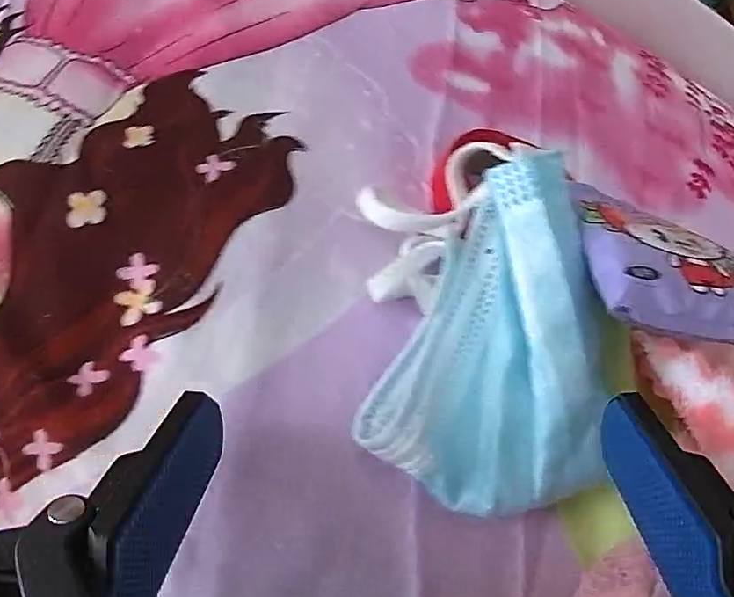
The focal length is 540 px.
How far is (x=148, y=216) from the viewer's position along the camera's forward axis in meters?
0.15

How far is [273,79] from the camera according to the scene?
184 mm

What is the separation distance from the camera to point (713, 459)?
0.12 meters

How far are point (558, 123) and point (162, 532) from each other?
0.21 meters

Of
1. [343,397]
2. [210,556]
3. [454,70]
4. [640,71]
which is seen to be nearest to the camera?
[210,556]

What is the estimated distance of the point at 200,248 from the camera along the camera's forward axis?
15.1 cm

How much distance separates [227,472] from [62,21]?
0.579 ft

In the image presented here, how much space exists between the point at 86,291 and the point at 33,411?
3.7 cm

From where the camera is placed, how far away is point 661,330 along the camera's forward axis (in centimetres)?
10.9

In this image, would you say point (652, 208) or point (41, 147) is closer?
point (41, 147)

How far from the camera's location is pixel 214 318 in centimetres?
14.4

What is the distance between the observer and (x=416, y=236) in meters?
0.17

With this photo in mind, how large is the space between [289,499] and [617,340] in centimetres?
9.6

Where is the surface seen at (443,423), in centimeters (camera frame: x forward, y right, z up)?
(12.5, 1.8, -3.0)

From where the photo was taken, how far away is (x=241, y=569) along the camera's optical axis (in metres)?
0.12

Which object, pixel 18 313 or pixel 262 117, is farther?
pixel 262 117

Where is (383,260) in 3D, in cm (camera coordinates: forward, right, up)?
(16.6, 0.5, 1.2)

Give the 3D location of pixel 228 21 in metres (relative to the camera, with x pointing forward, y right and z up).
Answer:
(0.190, -0.057, 0.108)

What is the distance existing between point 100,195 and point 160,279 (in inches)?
1.33

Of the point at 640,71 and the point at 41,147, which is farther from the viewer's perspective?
the point at 640,71

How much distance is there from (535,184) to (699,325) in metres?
0.05

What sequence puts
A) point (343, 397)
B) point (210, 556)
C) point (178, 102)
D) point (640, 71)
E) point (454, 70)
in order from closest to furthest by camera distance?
point (210, 556) → point (343, 397) → point (178, 102) → point (454, 70) → point (640, 71)

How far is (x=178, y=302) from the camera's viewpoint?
143 mm
